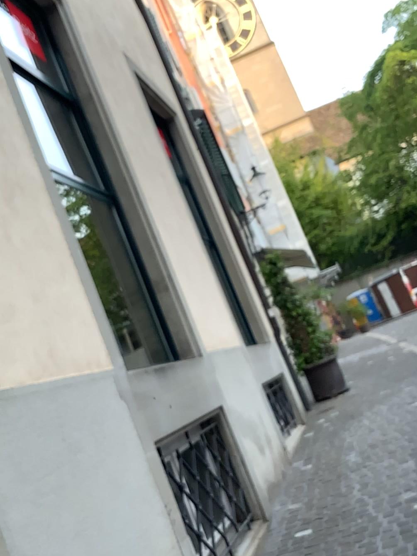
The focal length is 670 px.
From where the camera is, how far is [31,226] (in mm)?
3141

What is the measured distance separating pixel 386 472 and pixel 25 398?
311cm

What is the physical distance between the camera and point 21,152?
11.0ft

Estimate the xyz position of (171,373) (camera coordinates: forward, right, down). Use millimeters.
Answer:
(4251, -234, 599)

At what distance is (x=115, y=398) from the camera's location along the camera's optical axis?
10.4ft

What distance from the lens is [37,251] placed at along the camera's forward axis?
10.2ft

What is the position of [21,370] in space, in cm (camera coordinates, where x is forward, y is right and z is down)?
(253, -70, 35)

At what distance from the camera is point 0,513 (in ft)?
6.70

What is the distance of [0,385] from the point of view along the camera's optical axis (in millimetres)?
2354

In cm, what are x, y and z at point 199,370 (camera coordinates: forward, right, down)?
(463, -6, 63)

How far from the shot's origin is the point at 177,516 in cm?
338

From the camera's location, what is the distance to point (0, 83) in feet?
11.3

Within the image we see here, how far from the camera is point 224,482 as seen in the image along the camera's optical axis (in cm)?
441
